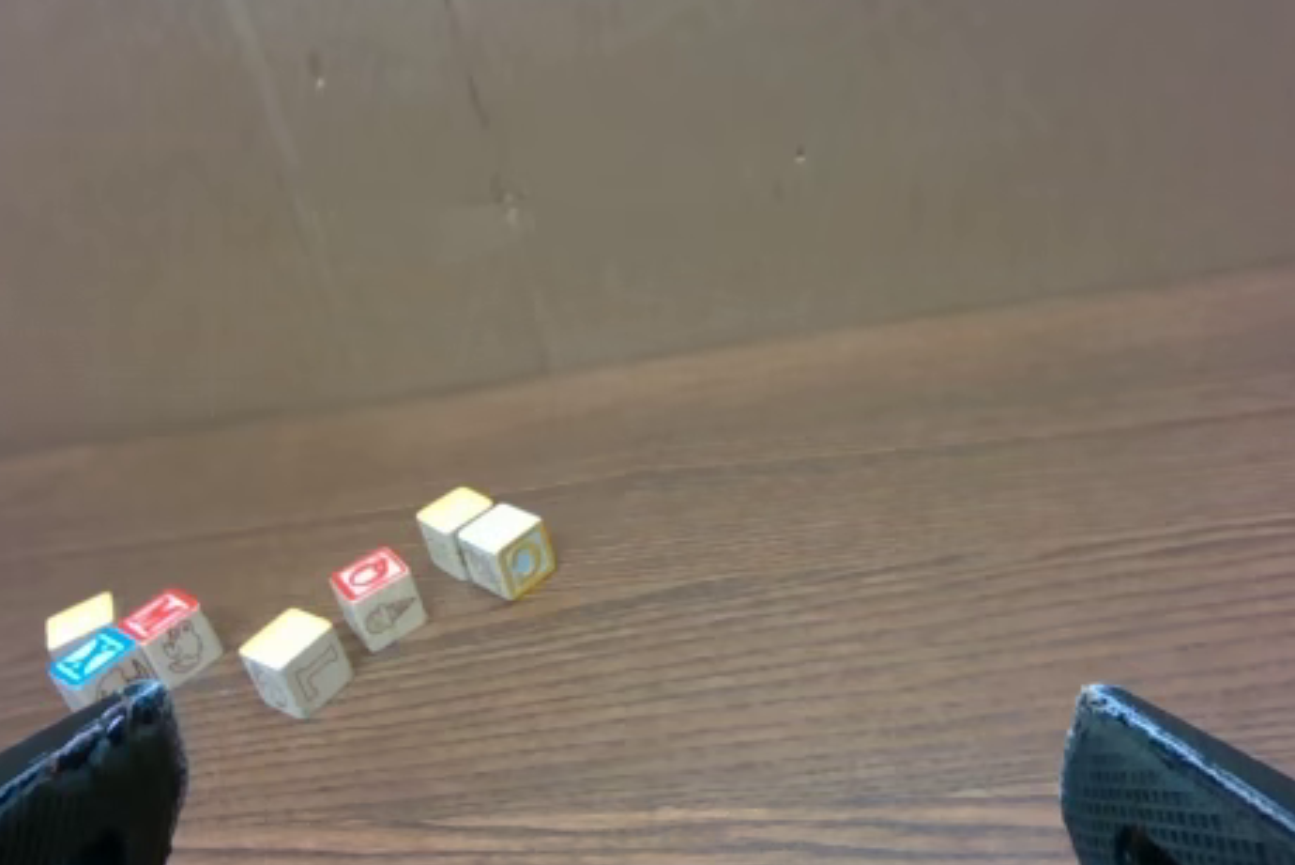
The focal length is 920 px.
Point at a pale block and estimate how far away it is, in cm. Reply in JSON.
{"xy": [297, 660], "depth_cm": 37.7}
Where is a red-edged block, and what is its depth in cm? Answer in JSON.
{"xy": [170, 629], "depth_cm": 41.7}
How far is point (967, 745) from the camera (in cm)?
30.3
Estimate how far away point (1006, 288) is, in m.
0.592
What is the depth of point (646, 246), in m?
0.610
